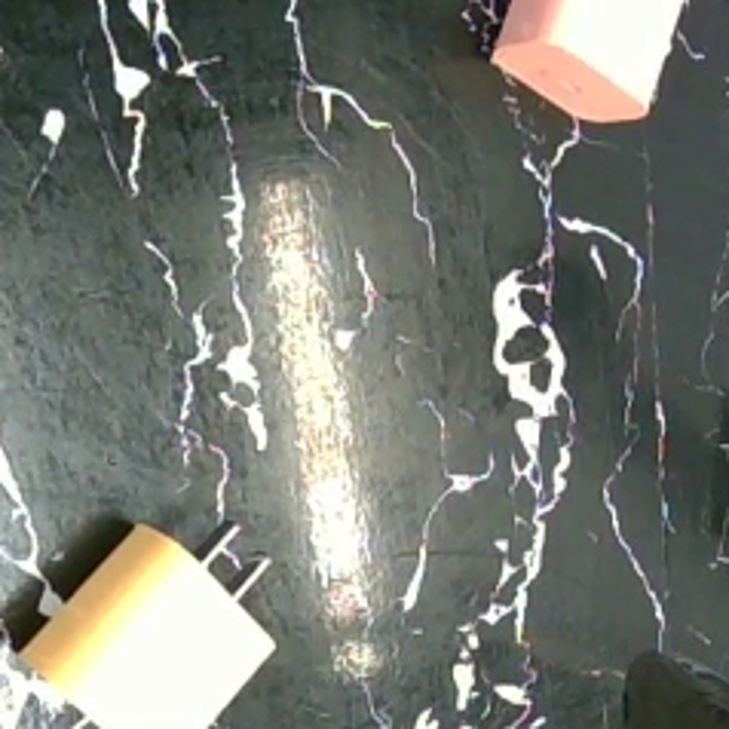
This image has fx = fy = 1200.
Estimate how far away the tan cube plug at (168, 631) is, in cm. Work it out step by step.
Physical size ≈ 4.1 cm
Edges: (92, 717), (217, 578)
Apparent size = sqrt((217 - 92)^2 + (717 - 578)^2) = 187 px
Distance from the camera = focal length * physical size / apparent size = 1200 * 4.1 / 187 = 26.3 cm
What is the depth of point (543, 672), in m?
0.37
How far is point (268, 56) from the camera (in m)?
0.28
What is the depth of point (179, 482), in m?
0.29
